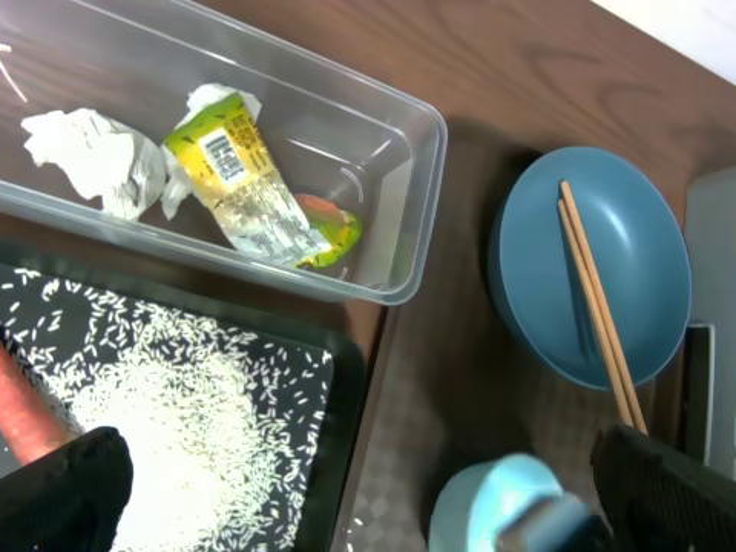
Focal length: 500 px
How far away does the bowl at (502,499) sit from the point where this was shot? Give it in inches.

Roughly 12.7in.

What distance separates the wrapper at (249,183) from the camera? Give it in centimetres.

It's roughly 31.4cm from the lens.

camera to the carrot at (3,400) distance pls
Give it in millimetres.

274mm, roughly.

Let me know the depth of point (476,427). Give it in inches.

15.7in.

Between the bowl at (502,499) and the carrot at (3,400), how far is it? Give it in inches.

Best guess: 12.0in.

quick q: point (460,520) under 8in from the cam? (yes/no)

No.

